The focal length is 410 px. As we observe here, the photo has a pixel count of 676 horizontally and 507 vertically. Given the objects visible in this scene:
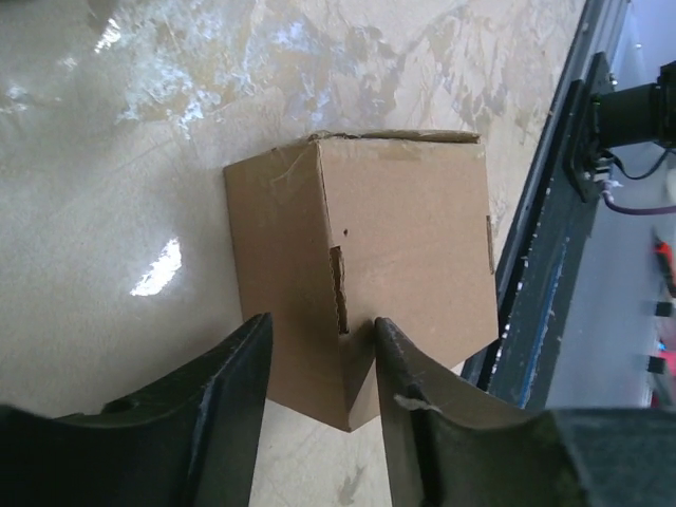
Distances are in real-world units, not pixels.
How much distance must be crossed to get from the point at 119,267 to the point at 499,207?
0.296 meters

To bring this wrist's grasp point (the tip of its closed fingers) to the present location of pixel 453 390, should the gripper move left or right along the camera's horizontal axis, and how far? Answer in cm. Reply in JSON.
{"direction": "right", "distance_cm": 3.0}

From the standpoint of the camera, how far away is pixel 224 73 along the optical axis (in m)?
0.173

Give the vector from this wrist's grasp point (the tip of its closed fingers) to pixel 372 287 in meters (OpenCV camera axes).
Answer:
(0.018, -0.013, 0.000)

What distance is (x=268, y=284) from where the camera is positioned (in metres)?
0.162

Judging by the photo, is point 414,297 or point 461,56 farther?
point 461,56

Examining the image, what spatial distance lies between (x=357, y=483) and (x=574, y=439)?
0.232 m

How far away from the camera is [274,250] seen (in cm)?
15.6

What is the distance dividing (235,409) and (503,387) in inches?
12.28

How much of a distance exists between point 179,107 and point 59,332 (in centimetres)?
9.2

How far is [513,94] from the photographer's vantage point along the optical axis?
36.6 cm

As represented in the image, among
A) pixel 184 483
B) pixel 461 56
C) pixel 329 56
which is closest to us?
pixel 184 483

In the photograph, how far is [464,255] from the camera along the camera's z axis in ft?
0.628

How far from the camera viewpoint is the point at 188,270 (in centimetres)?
16.4

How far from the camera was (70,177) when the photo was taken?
0.135 metres

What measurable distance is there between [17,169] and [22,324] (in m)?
0.048

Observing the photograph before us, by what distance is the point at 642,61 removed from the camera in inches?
26.76

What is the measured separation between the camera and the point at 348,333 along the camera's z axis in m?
0.140

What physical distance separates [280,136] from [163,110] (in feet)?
0.177

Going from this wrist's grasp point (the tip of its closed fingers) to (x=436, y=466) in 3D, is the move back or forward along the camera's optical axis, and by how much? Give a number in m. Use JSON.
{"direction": "back", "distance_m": 0.092}

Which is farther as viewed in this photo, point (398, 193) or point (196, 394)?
point (398, 193)

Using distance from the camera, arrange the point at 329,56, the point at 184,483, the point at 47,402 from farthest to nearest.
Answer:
the point at 329,56 > the point at 47,402 > the point at 184,483

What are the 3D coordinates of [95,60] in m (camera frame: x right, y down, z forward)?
(-0.086, -0.067, 0.140)

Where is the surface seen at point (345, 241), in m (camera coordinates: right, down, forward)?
(0.000, -0.005, 0.139)

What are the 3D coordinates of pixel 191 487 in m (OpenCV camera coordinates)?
(-0.025, 0.037, 0.066)

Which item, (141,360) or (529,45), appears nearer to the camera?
(141,360)

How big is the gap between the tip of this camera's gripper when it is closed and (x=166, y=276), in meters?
0.063
